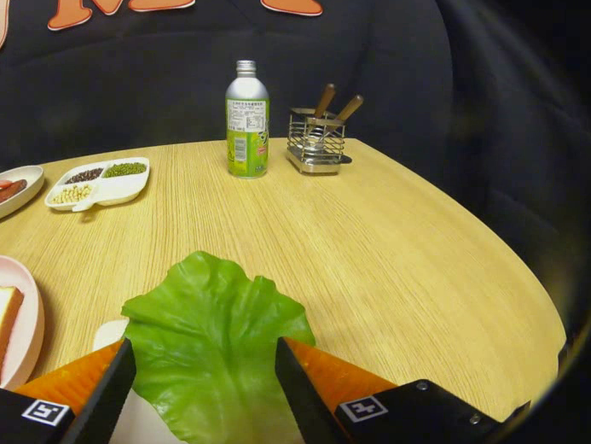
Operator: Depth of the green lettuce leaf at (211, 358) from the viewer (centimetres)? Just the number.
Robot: 12.8
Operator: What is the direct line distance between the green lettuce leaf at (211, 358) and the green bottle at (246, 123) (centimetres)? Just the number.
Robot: 35.1
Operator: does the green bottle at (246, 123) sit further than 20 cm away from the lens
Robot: Yes.
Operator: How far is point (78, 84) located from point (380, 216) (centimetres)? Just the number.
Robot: 75.0
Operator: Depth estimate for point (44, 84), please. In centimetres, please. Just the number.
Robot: 41.9
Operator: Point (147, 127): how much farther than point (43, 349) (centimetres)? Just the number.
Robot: 48.3
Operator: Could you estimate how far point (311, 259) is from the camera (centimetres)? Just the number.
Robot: 27.1
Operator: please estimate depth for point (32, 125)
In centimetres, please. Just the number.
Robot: 46.9
